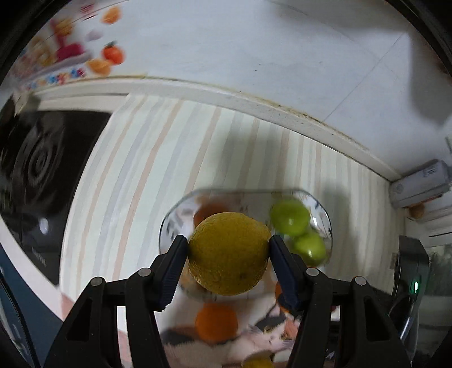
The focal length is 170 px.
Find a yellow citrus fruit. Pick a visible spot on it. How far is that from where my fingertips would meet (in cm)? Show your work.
Where the fingertips would meet: at (226, 237), depth ≈ 13.1 cm
Yellow citrus fruit: at (228, 247), depth ≈ 9.5 cm
Forward = object depth − fingertip depth = 9.5 − 13.1 = -3.6 cm
Right of the fingertips ≈ 0.1 cm
Down from the fingertips ≈ -0.4 cm
Distance = √(forward² + right² + down²) = √((-3.6)² + 0.1² + (-0.4)²) = 3.6 cm
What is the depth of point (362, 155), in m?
0.313
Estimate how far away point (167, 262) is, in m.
0.077
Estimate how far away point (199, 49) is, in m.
0.203
